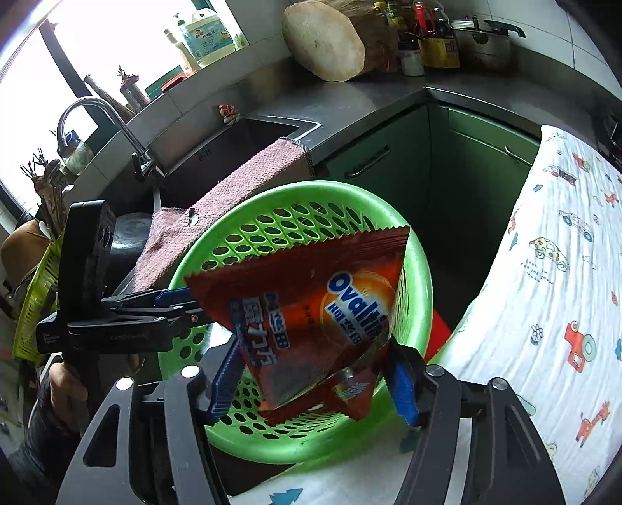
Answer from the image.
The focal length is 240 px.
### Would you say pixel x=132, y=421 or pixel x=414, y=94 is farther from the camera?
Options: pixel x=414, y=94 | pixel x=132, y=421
pixel x=414, y=94

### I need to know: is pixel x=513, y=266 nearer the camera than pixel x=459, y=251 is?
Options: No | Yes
Yes

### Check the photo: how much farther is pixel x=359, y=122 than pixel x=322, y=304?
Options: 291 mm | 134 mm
291 mm

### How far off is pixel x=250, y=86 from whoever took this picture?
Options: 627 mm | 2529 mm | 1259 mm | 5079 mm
627 mm

